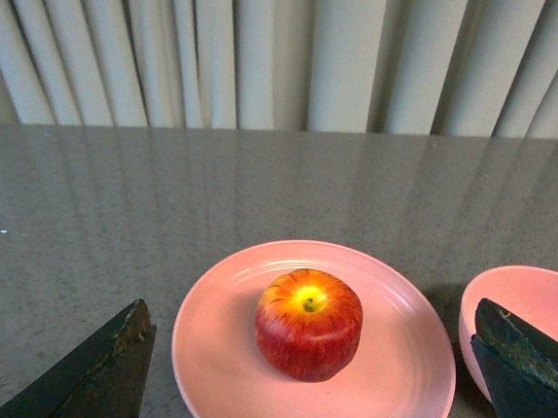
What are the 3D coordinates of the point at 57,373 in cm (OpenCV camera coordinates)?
(-4.1, 3.0, 6.9)

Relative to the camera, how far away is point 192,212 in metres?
0.432

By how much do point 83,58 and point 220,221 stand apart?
33.1 cm

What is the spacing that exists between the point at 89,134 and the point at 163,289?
1.195ft

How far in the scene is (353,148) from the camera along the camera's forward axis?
1.981 ft

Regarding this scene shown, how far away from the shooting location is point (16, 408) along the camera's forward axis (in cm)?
6.2

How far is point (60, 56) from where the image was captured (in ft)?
1.801

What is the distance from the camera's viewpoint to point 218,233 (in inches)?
15.84

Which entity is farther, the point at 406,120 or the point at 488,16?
the point at 406,120

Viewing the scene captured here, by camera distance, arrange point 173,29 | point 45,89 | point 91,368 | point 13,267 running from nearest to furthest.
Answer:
1. point 91,368
2. point 13,267
3. point 173,29
4. point 45,89

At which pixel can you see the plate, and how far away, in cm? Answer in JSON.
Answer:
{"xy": [398, 394], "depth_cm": 25.8}

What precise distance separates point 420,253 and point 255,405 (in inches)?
9.26

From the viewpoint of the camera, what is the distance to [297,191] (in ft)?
1.595

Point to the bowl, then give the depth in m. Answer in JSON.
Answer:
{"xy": [525, 301], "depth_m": 0.304}

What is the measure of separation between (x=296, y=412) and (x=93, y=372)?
0.207 m

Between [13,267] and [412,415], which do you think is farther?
[13,267]

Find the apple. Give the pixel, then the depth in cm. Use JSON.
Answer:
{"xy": [308, 324], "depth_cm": 22.9}

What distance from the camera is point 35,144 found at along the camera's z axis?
551 millimetres

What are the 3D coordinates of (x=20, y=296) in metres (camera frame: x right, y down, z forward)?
(-0.216, 0.073, 0.314)

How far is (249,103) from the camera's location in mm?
598
